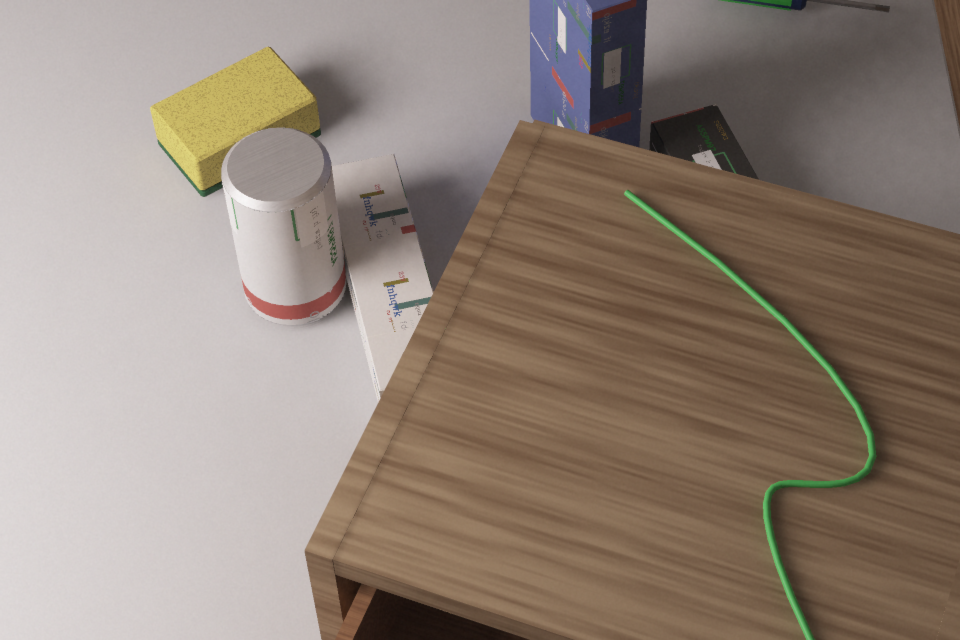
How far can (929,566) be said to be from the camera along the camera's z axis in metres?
0.958

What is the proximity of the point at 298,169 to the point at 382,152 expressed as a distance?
175 mm

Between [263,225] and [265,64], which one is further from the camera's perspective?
[265,64]

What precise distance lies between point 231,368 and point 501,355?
29.3 centimetres

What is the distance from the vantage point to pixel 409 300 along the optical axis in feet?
4.133

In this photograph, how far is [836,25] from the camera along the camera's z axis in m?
1.440

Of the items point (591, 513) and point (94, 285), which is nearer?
point (591, 513)

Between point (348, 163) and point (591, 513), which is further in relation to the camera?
point (348, 163)

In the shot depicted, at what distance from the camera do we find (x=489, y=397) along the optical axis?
40.25 inches

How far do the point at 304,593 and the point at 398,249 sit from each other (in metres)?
0.233

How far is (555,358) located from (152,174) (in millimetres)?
443

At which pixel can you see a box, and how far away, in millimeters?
(381, 260), 1279 millimeters

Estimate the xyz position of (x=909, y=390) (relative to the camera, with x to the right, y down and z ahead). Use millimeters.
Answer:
(215, 35, 1018)

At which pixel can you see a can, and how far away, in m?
(285, 225), 1.211 m

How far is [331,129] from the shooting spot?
4.576 ft

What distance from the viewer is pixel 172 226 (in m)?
1.348

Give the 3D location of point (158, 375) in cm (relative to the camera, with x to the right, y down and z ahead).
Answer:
(-20.1, 3.5, 127.6)

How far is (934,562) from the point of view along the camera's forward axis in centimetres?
96.0

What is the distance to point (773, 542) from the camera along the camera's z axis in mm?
964
